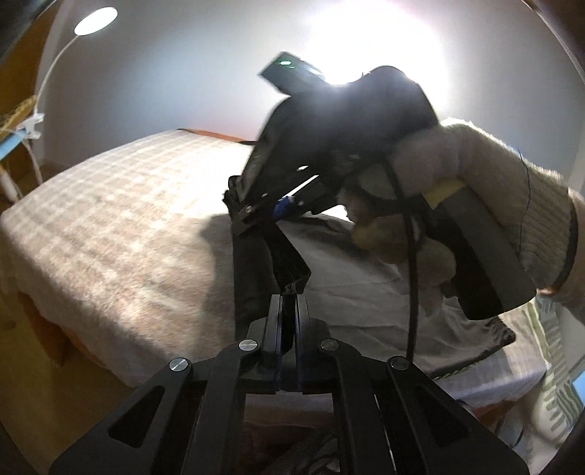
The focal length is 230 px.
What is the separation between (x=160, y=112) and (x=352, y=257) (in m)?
0.74

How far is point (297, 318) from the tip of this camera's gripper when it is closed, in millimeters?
37

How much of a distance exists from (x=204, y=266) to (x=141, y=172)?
0.22m

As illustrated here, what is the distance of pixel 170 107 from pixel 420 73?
772 millimetres

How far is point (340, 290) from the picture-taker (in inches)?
8.11

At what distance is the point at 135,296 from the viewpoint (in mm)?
130

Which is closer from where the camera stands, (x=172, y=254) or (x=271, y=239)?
(x=271, y=239)

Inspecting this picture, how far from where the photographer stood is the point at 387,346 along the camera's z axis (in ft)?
0.53

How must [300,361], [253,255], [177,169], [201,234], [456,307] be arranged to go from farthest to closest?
[177,169] > [456,307] > [201,234] > [253,255] > [300,361]

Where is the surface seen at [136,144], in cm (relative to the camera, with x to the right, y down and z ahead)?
(-32.8, -20.9, 35.9)

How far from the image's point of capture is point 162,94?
0.52 meters

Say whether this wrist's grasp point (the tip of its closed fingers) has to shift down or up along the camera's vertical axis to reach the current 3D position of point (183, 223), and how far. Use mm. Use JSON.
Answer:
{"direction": "up", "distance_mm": 55}

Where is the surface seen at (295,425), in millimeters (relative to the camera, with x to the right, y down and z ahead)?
(3, 111, 102)

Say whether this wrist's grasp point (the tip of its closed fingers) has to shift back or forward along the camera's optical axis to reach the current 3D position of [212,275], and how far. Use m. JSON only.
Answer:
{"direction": "forward", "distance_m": 0.043}

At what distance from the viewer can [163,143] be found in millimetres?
395

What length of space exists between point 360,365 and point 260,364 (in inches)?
1.36

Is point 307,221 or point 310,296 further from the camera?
point 307,221

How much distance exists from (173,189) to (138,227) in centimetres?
9.2

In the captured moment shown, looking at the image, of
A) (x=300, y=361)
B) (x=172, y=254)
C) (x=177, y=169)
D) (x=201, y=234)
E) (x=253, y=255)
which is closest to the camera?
(x=300, y=361)

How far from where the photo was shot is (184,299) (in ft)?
0.48

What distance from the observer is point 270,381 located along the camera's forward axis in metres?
0.06

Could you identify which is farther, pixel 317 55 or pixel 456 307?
pixel 317 55

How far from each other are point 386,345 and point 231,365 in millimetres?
148

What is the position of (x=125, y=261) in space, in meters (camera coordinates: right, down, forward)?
(-0.137, 0.015, 0.150)

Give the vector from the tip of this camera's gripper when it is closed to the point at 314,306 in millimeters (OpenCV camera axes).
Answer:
(20, 18, 50)

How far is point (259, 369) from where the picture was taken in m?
0.07

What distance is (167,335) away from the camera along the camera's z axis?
0.12m
